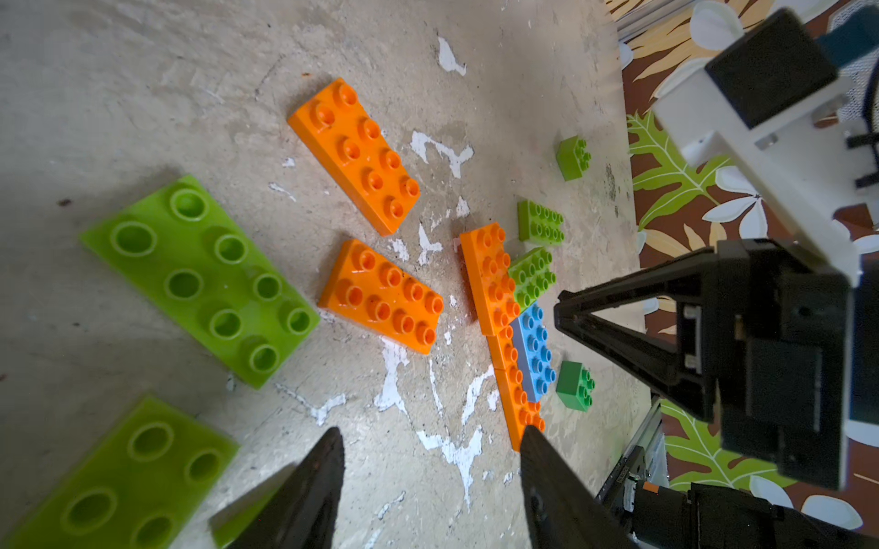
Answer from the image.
**What sign is the lime green brick seen at (172, 243)'s horizontal offset from centre if rightward counts as positive, positive or negative?**
negative

**Suppose each object is pasted where the other one was. Is the blue brick seen at (529, 332) now to the left or right of the orange brick seen at (334, 126)?**
left

**If I put my fingers on the left side of the blue brick seen at (529, 332), from the camera's view, are they between the blue brick seen at (529, 332) and the lime green brick seen at (172, 243)?**
yes

